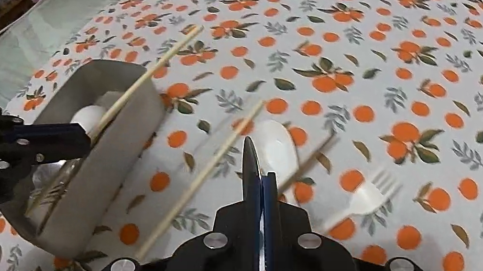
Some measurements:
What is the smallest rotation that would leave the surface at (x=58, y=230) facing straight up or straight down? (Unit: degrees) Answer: 88
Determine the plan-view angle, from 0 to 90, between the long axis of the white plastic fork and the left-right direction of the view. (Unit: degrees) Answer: 34
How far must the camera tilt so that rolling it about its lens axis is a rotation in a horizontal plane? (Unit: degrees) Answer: 38
